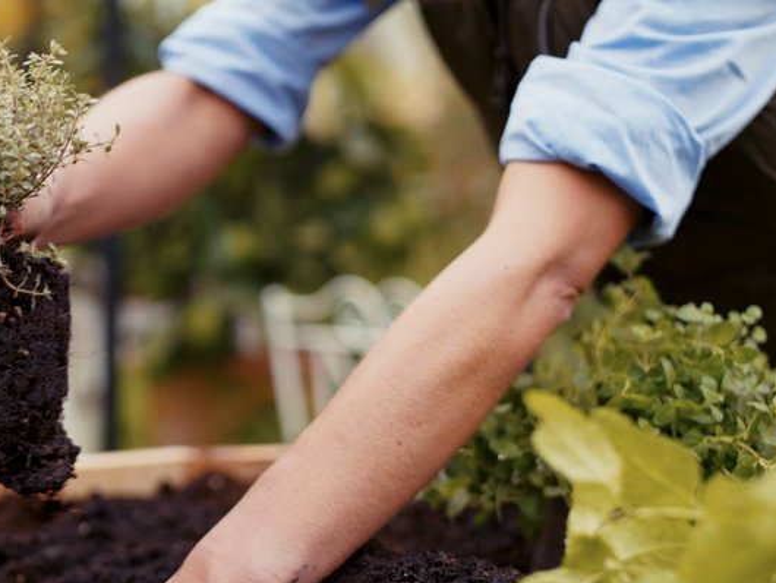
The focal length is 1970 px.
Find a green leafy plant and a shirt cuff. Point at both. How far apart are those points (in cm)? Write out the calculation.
Green leafy plant: at (658, 394), depth ≈ 117.8 cm
Shirt cuff: at (608, 136), depth ≈ 106.1 cm
Offset across the image ≈ 14.7 cm
Depth offset = 117.8 - 106.1 = 11.7 cm
Straight-line distance = √(offset across the image² + depth offset²) = √(14.7² + 11.7²) = 18.8 cm
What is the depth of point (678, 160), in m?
1.10
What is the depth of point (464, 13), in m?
1.32
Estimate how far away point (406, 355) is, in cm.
104.7
